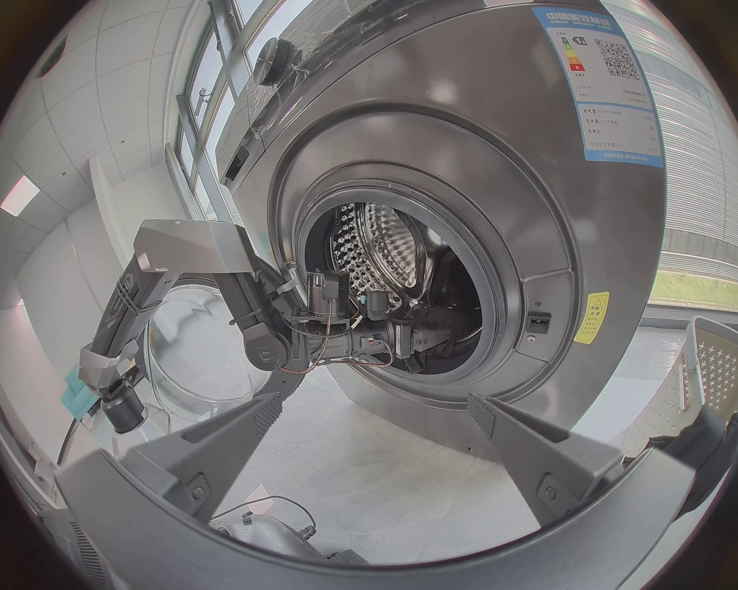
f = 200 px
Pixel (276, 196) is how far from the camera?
0.264 metres
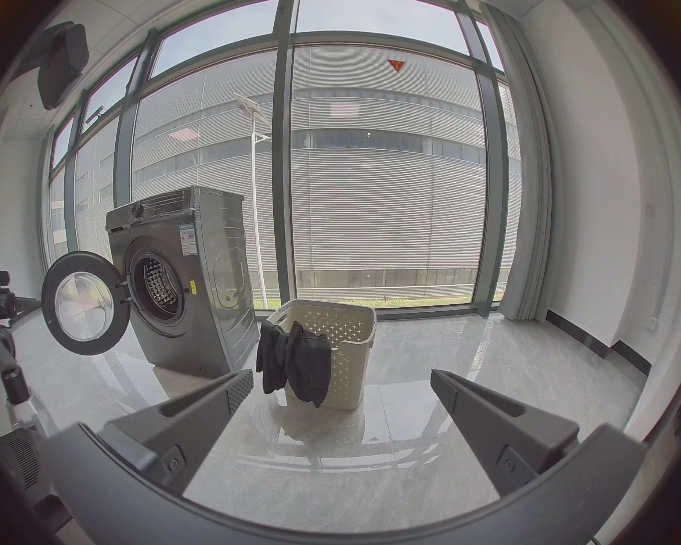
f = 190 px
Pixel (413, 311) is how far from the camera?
1.323 metres
